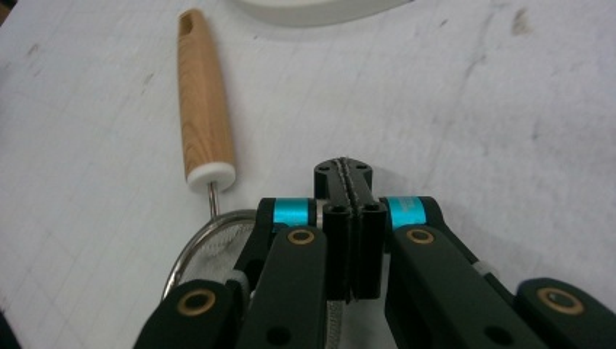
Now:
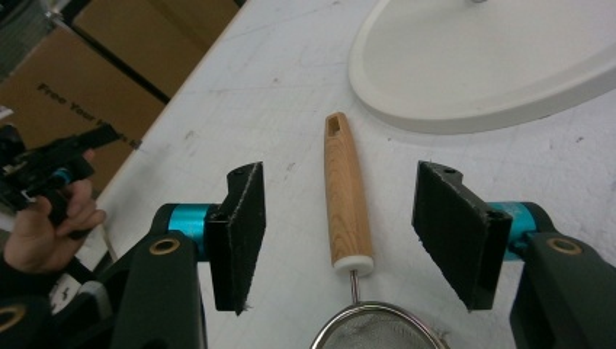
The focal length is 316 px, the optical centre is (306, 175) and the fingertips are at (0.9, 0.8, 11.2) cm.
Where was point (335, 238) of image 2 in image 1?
[187, 149]
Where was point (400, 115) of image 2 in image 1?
[267, 5]
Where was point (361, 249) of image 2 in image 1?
[216, 155]
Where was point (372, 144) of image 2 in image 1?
[237, 45]
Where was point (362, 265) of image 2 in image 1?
[220, 174]
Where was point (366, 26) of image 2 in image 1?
out of view
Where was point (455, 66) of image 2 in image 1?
out of view
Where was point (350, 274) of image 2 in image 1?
[208, 187]
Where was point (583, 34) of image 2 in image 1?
out of view
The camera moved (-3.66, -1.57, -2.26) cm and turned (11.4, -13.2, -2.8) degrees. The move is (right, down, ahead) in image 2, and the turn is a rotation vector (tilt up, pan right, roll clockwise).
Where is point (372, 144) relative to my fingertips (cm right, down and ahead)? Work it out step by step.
Same point in image 1: (237, 45)
Lens distortion: small
Corrected for the turn = (237, 45) rotated by (-11.4, 13.2, 2.8) degrees = (317, 115)
Disparity in x = 317 − 372 = -55 px
Pixels from centre = 317 − 306 = 11 px
Depth = (focal length × move right − pixels from centre × move ahead) ÷ disparity = (316 × (-3.66) − 11 × (-2.26)) ÷ (-55) = (-1156.56 − (-24.86)) ÷ (-55) = -1131.7 ÷ (-55) = 20.6 cm
Right of the camera = (x − centre x) × depth ÷ focal length = (372 − 306) × 20.6 ÷ 316 = 4.3 cm
Down from the camera = (y − centre y) × depth ÷ focal length = (144 − 175) × 20.6 ÷ 316 = -2.0 cm
Offset = (right, down, depth) − fingertips = (4.3, -2.0, 20.6) − (0.9, 0.8, 11.2) = (3.4, -2.8, 9.4) cm
Between the fingers? no
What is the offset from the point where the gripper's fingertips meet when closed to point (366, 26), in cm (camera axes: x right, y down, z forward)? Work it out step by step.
Same point in image 1: out of view, so can't triangulate
Depth by eye ≈ 27.0 cm
Right of the camera = (x − centre x) × depth ÷ focal length = (366 − 306) × 27.0 ÷ 316 = 5.1 cm
Down from the camera = (y − centre y) × depth ÷ focal length = (26 − 175) × 27.0 ÷ 316 = -12.7 cm
Offset = (right, down, depth) − fingertips = (5.1, -12.7, 27.0) − (0.9, 0.8, 11.2) = (4.2, -13.5, 15.8) cm
Between the fingers? no
